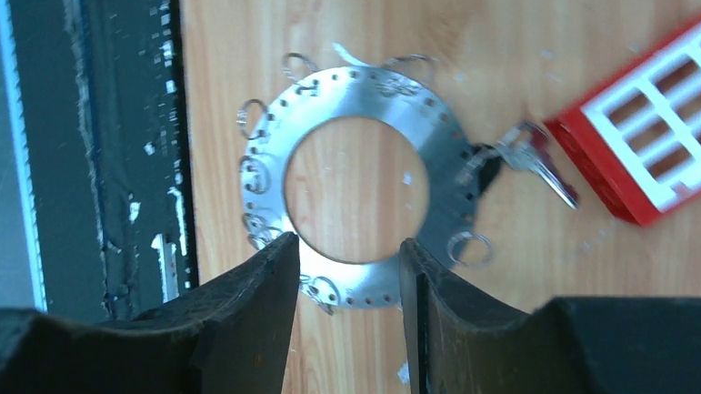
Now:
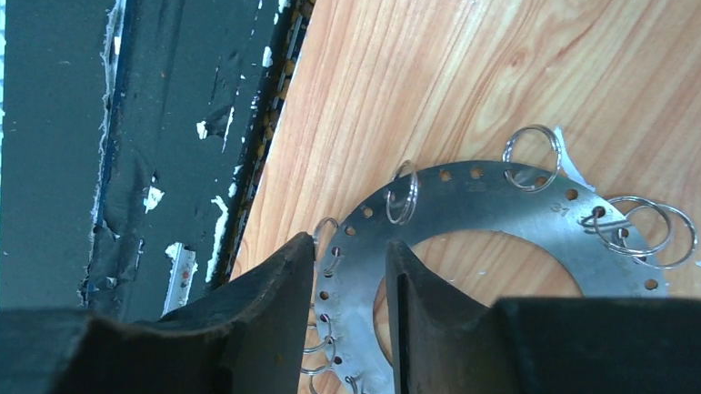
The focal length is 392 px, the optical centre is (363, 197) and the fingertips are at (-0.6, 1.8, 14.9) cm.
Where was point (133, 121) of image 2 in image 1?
[109, 164]
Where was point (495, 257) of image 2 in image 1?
[343, 138]
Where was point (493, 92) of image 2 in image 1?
[294, 41]
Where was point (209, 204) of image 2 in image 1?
[168, 195]
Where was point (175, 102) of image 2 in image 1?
[129, 139]
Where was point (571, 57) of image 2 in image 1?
[321, 4]
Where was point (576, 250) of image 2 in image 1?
[385, 108]
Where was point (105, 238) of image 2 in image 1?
[111, 255]
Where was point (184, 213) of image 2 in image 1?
[155, 210]
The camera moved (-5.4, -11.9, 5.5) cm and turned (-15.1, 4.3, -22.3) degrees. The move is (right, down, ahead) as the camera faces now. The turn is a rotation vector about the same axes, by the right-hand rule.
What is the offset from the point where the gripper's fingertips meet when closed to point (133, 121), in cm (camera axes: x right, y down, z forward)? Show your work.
Same point in image 1: (109, 164)
Lens distortion: small
Without the rotation = (109, 164) rotated by (15.1, -4.3, 22.3) degrees = (96, -66)
Shift in y = -66 − 121 = -187 px
Pixels from centre = -66 − 197 = -263 px
Depth = (focal length × move down − pixels from centre × move ahead) ÷ shift = (392 × (-11.9) − (-263) × 5.5) ÷ (-187) = (-4664.8 − (-1446.5)) ÷ (-187) = -3218.3 ÷ (-187) = 17.2 cm
Right of the camera = (x − centre x) × depth ÷ focal length = (133 − 363) × 17.2 ÷ 392 = -10.1 cm
Down from the camera = (y − centre y) × depth ÷ focal length = (121 − 197) × 17.2 ÷ 392 = -3.3 cm
Offset = (right, down, depth) − fingertips = (-10.1, -3.3, 17.2) − (-0.6, 1.8, 14.9) = (-9.5, -5.1, 2.3) cm
Between the fingers? no
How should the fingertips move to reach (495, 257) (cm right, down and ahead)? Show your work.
Same point in image 1: (343, 138)
Lens distortion: small
Without the rotation = (343, 138) rotated by (15.1, -4.3, 22.3) degrees = (358, 18)
Shift in y = 18 − 257 = -239 px
Pixels from centre = 18 − 197 = -179 px
Depth = (focal length × move down − pixels from centre × move ahead) ÷ shift = (392 × (-11.9) − (-179) × 5.5) ÷ (-239) = (-4664.8 − (-984.5)) ÷ (-239) = -3680.3 ÷ (-239) = 15.4 cm
Right of the camera = (x − centre x) × depth ÷ focal length = (495 − 363) × 15.4 ÷ 392 = 5.2 cm
Down from the camera = (y − centre y) × depth ÷ focal length = (257 − 197) × 15.4 ÷ 392 = 2.4 cm
Offset = (right, down, depth) − fingertips = (5.2, 2.4, 15.4) − (-0.6, 1.8, 14.9) = (5.8, 0.6, 0.5) cm
Between the fingers? no
